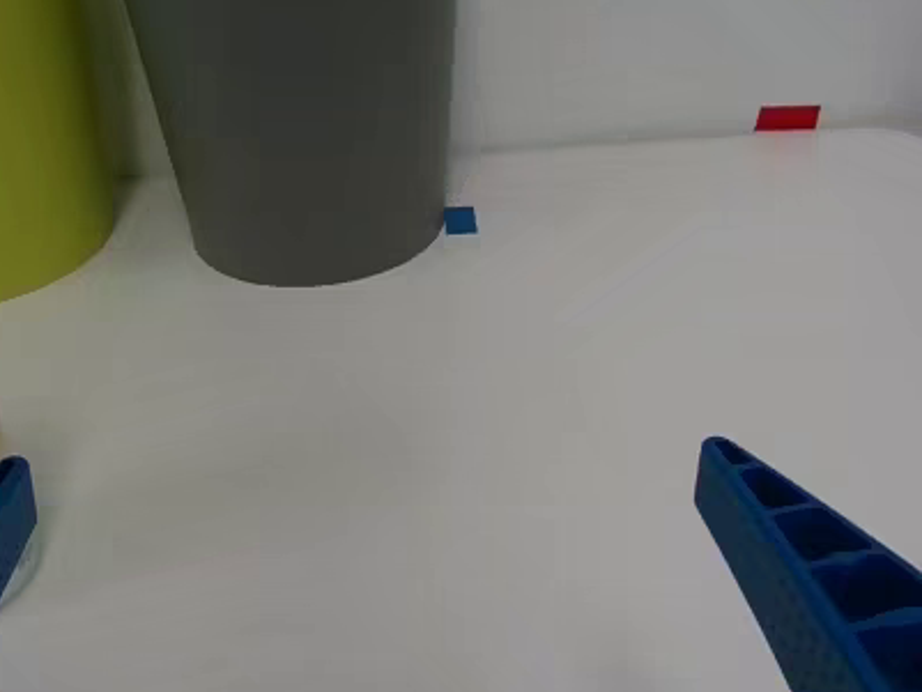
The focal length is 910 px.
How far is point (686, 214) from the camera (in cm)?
55.0
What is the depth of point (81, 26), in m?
0.523
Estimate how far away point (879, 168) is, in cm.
58.8
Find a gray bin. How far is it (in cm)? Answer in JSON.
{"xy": [295, 40], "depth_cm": 43.1}
